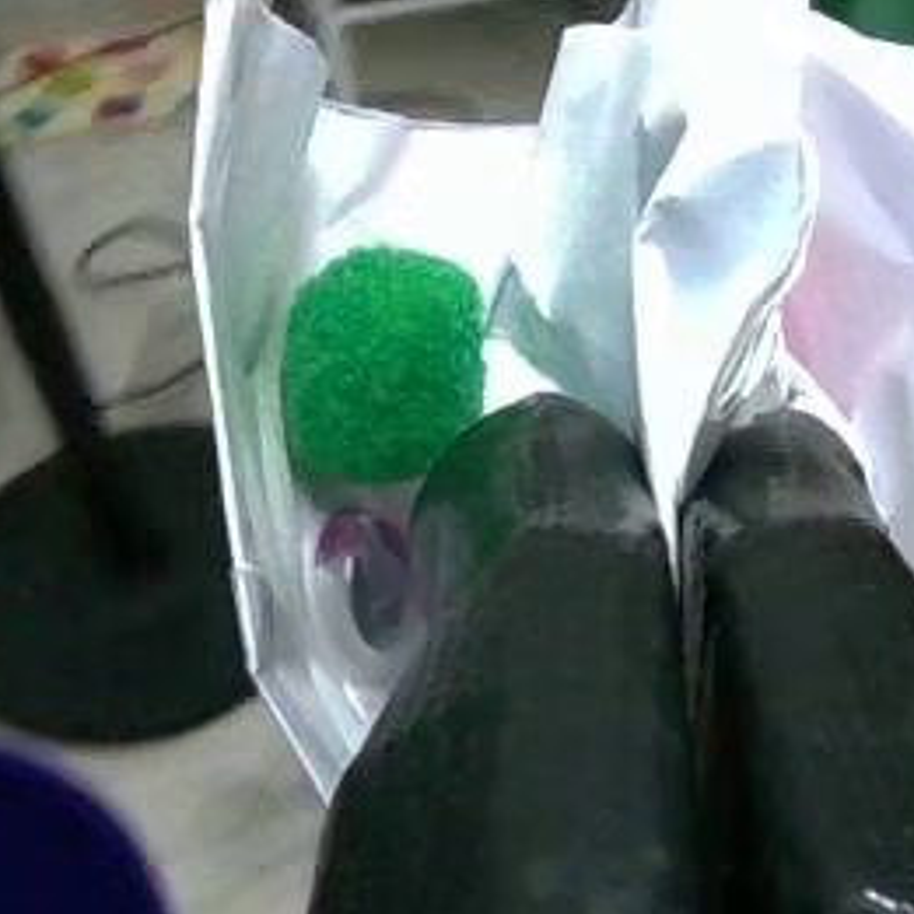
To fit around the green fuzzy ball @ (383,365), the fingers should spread 16 millimetres.
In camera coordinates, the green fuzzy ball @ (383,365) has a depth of 112 millimetres.
